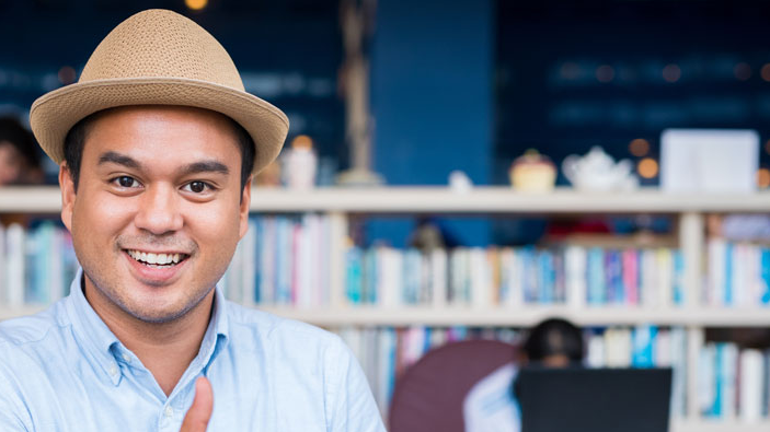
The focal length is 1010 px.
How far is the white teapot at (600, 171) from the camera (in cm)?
384.2
